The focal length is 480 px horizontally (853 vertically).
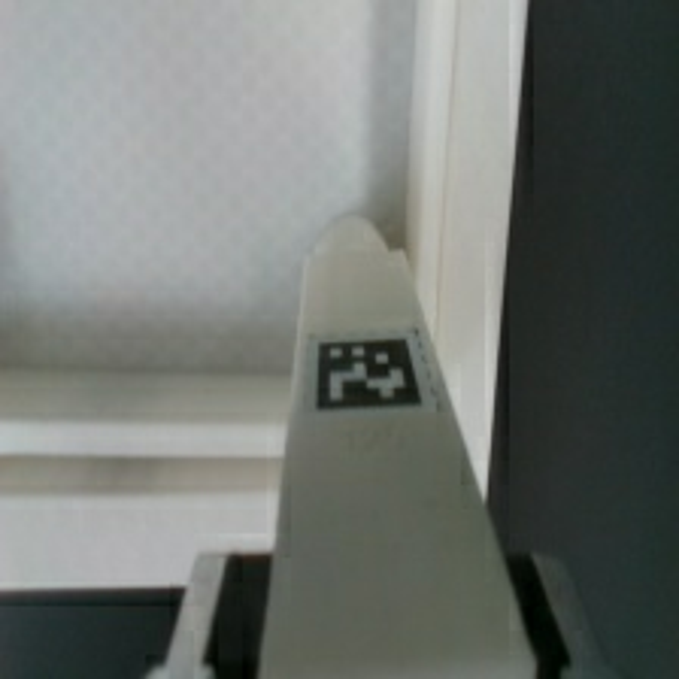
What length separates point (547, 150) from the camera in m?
0.177

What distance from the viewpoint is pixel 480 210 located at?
151 millimetres

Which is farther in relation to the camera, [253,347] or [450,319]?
[253,347]

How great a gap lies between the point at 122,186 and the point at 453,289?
0.115m

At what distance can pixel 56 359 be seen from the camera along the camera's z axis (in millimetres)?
178

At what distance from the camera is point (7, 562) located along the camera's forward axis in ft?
0.534

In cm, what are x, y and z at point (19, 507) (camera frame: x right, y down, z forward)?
(-10.8, 3.3, 16.0)

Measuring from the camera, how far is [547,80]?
0.566ft

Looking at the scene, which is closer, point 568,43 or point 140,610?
point 568,43

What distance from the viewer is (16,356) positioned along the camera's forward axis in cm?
17.7

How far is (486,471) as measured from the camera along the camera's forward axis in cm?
16.8

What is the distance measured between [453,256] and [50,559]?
0.148 m

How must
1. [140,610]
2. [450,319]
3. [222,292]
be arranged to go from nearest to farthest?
1. [450,319]
2. [222,292]
3. [140,610]

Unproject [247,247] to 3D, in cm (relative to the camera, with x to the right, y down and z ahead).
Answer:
(-3.6, -1.8, 17.5)

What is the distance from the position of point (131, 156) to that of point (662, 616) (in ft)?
0.818

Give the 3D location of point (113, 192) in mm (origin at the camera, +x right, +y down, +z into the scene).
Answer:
(-81, -28, 168)

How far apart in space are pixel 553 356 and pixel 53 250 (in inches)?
7.45

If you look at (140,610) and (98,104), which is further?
(140,610)

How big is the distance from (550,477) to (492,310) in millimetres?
70

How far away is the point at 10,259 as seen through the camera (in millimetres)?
170

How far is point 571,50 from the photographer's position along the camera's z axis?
17.1 cm

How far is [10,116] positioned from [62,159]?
0.70 inches

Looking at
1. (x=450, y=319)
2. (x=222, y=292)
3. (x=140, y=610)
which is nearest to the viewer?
(x=450, y=319)
